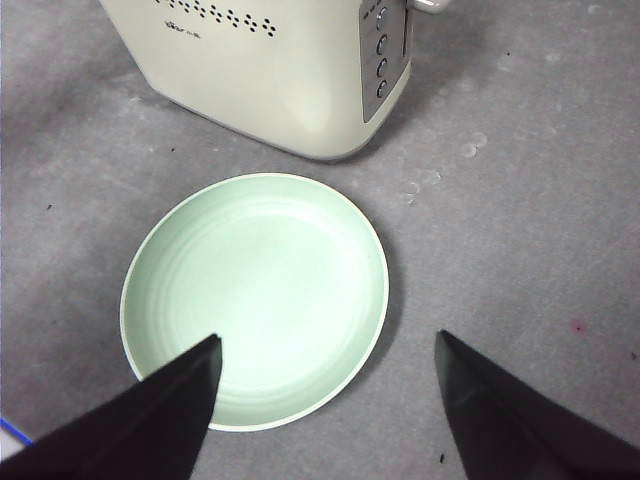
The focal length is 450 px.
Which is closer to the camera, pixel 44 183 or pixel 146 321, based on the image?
pixel 146 321

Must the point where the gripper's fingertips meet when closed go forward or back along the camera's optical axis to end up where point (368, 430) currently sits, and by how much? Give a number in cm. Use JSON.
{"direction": "forward", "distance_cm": 18.0}

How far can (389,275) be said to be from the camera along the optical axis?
1.159 feet

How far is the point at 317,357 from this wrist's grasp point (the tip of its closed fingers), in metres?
0.210

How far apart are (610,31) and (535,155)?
17.7 centimetres

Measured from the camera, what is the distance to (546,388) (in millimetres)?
304

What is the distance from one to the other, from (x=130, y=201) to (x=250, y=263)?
0.442 ft

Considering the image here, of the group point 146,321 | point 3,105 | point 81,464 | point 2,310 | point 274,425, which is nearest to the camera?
point 81,464

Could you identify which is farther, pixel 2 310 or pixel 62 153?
pixel 62 153

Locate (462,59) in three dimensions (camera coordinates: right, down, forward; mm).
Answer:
(133, -178, 449)

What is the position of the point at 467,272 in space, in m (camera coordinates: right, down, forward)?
(0.107, 0.026, 0.347)

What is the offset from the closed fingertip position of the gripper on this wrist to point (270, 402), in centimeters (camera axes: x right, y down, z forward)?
(-4.0, 8.3, 18.8)

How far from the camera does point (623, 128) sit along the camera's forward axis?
0.393m

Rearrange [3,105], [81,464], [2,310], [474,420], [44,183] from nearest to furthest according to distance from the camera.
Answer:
1. [81,464]
2. [474,420]
3. [2,310]
4. [44,183]
5. [3,105]

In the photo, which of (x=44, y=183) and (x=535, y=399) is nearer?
(x=535, y=399)

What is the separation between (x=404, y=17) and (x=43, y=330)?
36.9 centimetres

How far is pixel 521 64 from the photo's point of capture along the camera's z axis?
1.437ft

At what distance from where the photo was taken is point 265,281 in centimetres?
35.6

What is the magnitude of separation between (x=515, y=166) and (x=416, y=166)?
0.083 metres

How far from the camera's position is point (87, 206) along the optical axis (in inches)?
16.15

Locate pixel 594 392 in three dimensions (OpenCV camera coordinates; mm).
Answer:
(176, 102, 300)

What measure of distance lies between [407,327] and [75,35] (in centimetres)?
50.3

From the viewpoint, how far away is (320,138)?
0.362 m

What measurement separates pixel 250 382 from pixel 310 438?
0.057 meters

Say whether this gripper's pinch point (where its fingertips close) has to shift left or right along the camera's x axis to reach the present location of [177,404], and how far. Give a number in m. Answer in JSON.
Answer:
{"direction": "left", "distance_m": 0.032}

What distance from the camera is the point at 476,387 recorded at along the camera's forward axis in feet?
0.307

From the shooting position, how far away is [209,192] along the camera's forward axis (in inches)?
14.61
